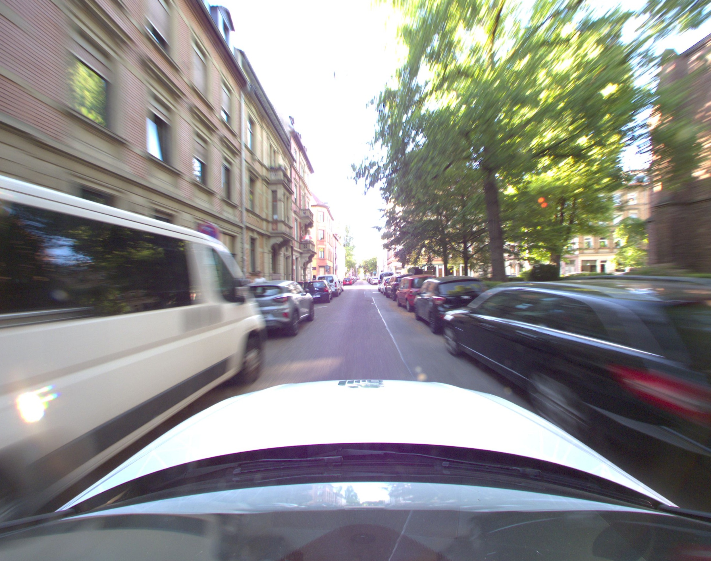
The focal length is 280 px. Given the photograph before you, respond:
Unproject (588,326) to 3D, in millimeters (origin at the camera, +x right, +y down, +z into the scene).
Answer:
(2126, 412, 2520)

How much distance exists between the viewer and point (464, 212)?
16084mm

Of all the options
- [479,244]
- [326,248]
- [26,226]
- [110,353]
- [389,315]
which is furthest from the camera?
[326,248]

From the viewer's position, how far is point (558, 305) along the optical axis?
283cm

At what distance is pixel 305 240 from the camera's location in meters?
31.3

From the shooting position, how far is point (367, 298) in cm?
1879

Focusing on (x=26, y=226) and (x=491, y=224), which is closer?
(x=26, y=226)

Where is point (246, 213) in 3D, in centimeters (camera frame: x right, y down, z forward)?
(-613, -374, 1541)

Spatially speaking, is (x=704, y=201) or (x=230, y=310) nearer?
(x=230, y=310)

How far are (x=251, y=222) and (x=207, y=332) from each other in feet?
46.5

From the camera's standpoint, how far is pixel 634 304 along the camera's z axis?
7.28ft

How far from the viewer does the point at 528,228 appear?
18.4 metres

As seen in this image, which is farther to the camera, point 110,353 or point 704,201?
point 704,201

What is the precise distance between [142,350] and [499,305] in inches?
161

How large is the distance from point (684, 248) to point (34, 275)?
24012mm

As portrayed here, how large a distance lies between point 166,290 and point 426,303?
22.8 feet

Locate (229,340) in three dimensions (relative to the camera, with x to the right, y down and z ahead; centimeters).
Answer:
(-161, 76, 354)

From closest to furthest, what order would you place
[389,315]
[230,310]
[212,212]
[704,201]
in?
1. [230,310]
2. [389,315]
3. [212,212]
4. [704,201]

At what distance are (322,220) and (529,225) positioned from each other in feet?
125

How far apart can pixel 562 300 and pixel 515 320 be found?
24.4 inches

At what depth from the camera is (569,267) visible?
4447 cm

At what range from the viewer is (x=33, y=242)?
5.09ft

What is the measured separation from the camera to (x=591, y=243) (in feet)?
147
